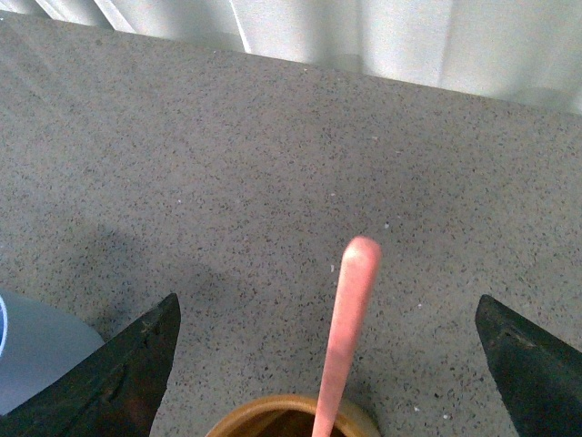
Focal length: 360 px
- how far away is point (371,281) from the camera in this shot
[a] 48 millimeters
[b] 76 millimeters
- b
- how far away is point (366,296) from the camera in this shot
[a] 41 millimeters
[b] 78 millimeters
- b
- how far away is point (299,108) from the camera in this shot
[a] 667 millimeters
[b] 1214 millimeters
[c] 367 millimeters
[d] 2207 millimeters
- c
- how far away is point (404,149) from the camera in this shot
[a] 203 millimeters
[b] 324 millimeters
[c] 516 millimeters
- b
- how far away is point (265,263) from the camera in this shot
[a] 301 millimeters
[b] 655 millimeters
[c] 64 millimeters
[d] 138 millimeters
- a
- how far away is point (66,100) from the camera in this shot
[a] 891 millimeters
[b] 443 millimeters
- b
